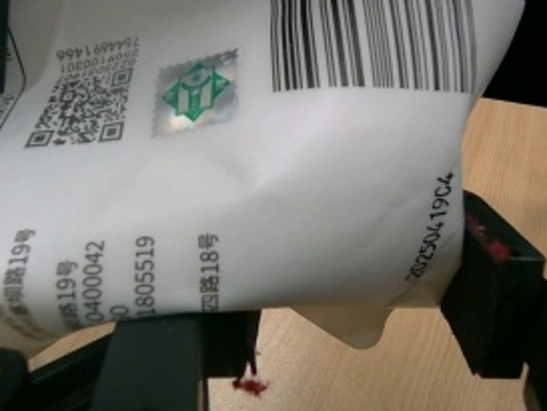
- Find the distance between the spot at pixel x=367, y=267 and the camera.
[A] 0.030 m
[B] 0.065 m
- [B]
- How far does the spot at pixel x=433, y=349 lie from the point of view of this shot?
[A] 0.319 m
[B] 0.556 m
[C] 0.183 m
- [C]
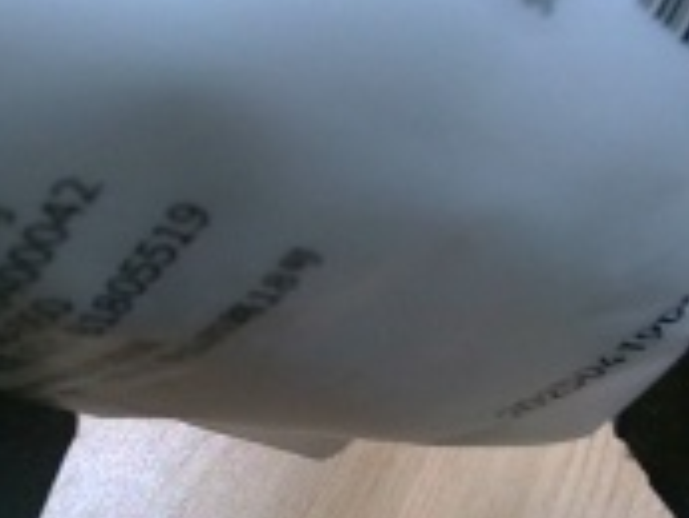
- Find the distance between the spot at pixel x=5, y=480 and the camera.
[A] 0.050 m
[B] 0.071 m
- [B]
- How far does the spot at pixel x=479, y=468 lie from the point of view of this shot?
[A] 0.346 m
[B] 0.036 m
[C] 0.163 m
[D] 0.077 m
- [C]
